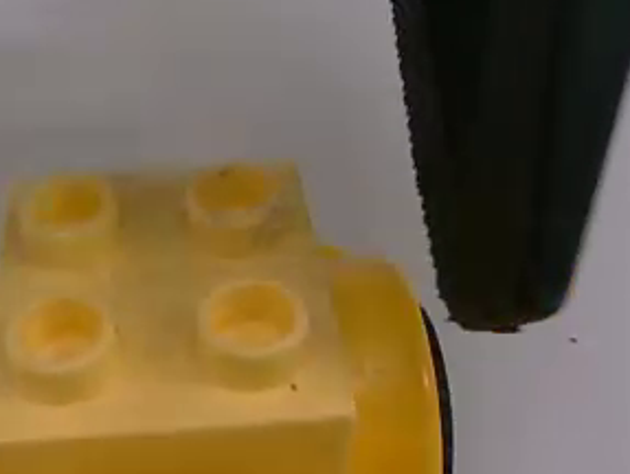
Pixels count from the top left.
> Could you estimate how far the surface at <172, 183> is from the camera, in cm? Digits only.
8.8
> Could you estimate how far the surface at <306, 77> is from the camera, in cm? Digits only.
17.4
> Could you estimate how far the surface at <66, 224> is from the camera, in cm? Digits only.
8.5
